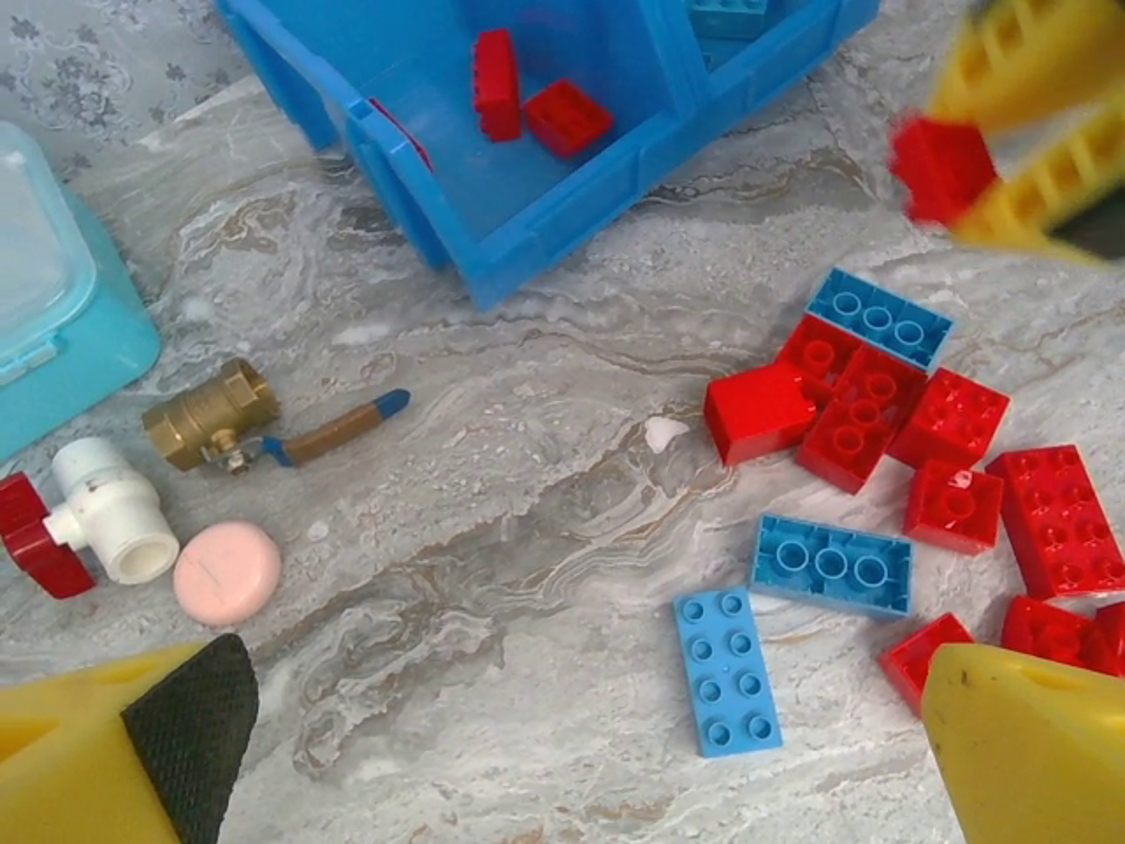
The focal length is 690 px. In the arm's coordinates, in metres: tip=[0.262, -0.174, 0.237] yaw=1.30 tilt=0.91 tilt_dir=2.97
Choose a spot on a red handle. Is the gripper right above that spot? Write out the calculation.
Red handle: at (44, 544)
Spot straight below the gripper: (645, 739)
Error right in the picture ≈ -0.272 m
Error up in the picture ≈ 0.079 m
Picture right, in the arm's axes = (cos(yaw), sin(yaw)) = (cos(1.30), sin(1.30)) = (0.267, 0.964)
Picture up, in the arm's axes = (-sin(yaw), cos(yaw)) = (-0.964, 0.267)
Move = error right × picture right + error up × picture up = -0.272 × (0.267, 0.964) + 0.079 × (-0.964, 0.267) = (-0.149, -0.241) m
Goal = tip + move = (0.262, -0.174) + (-0.149, -0.241) = (0.113, -0.415) m
Length of the move = √((-0.149)² + (-0.241)²) = 0.283 m
Lined up (within 0.02 m)? 0.283 ≥ 0.02, so no
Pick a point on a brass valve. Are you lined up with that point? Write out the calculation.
Brass valve: at (211, 415)
Spot straight below the gripper: (645, 739)
Error right in the picture ≈ -0.209 m
Error up in the picture ≈ 0.146 m
Picture right, in the arm's axes = (cos(yaw), sin(yaw)) = (cos(1.30), sin(1.30)) = (0.267, 0.964)
Picture up, in the arm's axes = (-sin(yaw), cos(yaw)) = (-0.964, 0.267)
Move = error right × picture right + error up × picture up = -0.209 × (0.267, 0.964) + 0.146 × (-0.964, 0.267) = (-0.197, -0.162) m
Goal = tip + move = (0.262, -0.174) + (-0.197, -0.162) = (0.065, -0.336) m
Length of the move = √((-0.197)² + (-0.162)²) = 0.255 m
Lined up (within 0.02 m)? 0.255 ≥ 0.02, so no
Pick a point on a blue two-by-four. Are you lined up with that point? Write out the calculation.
Blue two-by-four: at (879, 319)
Spot straight below the gripper: (645, 739)
Error right in the picture ≈ 0.124 m
Error up in the picture ≈ 0.187 m
Picture right, in the arm's axes = (cos(yaw), sin(yaw)) = (cos(1.30), sin(1.30)) = (0.267, 0.964)
Picture up, in the arm's axes = (-sin(yaw), cos(yaw)) = (-0.964, 0.267)
Move = error right × picture right + error up × picture up = 0.124 × (0.267, 0.964) + 0.187 × (-0.964, 0.267) = (-0.147, 0.169) m
Goal = tip + move = (0.262, -0.174) + (-0.147, 0.169) = (0.115, -0.005) m
Length of the move = √((-0.147)² + 0.169²) = 0.224 m
Lined up (within 0.02 m)? 0.224 ≥ 0.02, so no
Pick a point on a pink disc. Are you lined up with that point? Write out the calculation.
Pink disc: at (225, 574)
Spot straight below the gripper: (645, 739)
Error right in the picture ≈ -0.191 m
Error up in the picture ≈ 0.068 m
Picture right, in the arm's axes = (cos(yaw), sin(yaw)) = (cos(1.30), sin(1.30)) = (0.267, 0.964)
Picture up, in the arm's axes = (-sin(yaw), cos(yaw)) = (-0.964, 0.267)
Move = error right × picture right + error up × picture up = -0.191 × (0.267, 0.964) + 0.068 × (-0.964, 0.267) = (-0.117, -0.166) m
Goal = tip + move = (0.262, -0.174) + (-0.117, -0.166) = (0.145, -0.340) m
Length of the move = √((-0.117)² + (-0.166)²) = 0.203 m
Lined up (within 0.02 m)? 0.203 ≥ 0.02, so no
